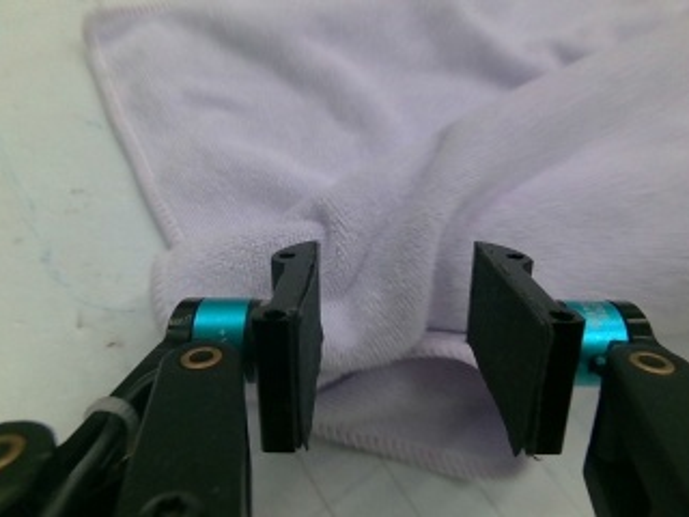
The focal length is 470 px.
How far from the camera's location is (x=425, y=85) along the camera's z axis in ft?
0.71

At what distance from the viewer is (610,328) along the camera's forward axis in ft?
0.26

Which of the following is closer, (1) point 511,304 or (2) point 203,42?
(1) point 511,304

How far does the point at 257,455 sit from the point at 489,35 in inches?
8.78

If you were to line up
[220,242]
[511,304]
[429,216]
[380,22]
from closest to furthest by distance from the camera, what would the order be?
[511,304]
[429,216]
[220,242]
[380,22]

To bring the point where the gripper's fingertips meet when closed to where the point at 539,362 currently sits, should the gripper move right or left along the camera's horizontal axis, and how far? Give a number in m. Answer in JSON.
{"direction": "right", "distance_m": 0.020}

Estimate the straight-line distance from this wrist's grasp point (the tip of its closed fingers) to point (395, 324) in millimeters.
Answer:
16

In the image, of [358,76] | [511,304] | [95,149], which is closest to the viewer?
[511,304]

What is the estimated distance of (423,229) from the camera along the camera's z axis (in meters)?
0.14

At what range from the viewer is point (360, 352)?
125 mm

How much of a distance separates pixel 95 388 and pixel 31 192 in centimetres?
8.3

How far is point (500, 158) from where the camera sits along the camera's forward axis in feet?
0.52

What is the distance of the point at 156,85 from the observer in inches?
8.12

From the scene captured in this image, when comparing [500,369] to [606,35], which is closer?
[500,369]

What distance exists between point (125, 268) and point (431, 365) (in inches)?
4.26

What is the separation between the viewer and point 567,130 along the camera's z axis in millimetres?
166

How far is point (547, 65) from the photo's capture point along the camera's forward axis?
8.98 inches

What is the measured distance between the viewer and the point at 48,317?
0.15 m

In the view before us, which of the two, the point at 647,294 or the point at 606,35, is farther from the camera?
the point at 606,35

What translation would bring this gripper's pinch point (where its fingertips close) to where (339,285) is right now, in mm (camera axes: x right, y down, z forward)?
(-13, 1, 35)

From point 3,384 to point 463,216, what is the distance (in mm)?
150

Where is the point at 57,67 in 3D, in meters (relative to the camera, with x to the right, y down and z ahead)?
(-0.128, -0.085, 0.208)

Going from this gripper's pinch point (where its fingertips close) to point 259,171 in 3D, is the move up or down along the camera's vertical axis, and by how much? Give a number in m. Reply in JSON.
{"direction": "up", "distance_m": 0.042}

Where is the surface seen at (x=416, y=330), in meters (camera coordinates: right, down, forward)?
(0.019, 0.019, 0.126)

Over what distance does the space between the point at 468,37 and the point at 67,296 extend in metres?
0.21

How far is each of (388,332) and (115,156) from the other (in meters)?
0.13

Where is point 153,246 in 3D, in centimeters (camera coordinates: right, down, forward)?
(-6.8, -0.4, 16.7)
